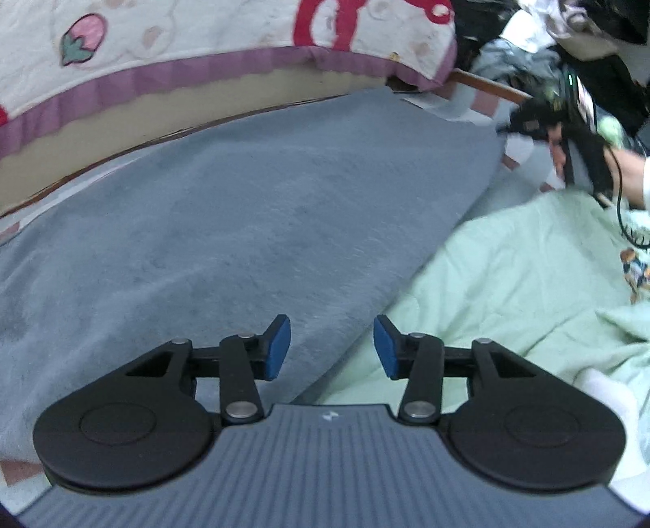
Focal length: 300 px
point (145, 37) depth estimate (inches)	11.0
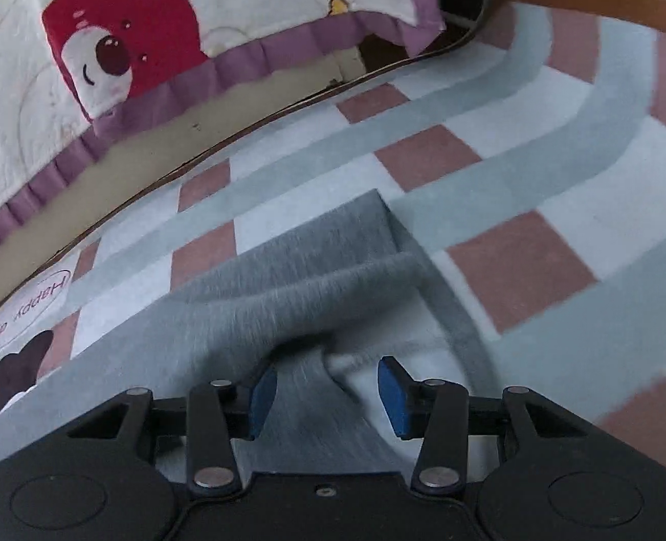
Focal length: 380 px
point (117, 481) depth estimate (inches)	1.9
